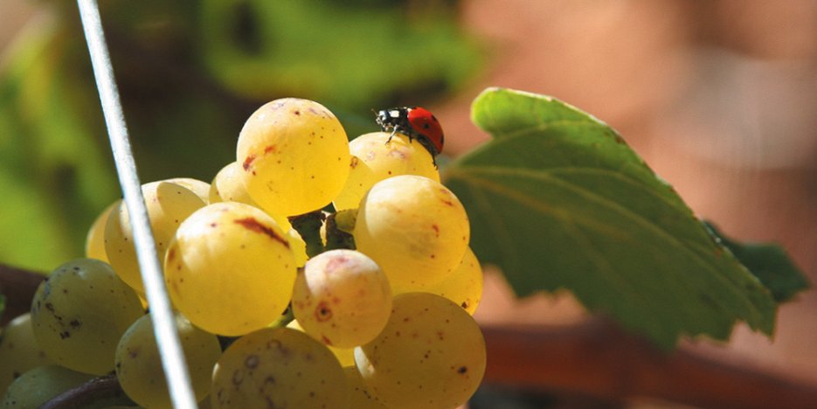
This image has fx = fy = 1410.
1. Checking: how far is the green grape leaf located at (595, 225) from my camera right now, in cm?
18.4
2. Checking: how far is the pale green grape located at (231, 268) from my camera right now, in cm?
12.6
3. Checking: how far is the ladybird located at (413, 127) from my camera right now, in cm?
15.7
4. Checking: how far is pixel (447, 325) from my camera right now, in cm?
13.2
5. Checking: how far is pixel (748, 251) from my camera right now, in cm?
19.3
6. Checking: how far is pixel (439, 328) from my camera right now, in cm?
13.2
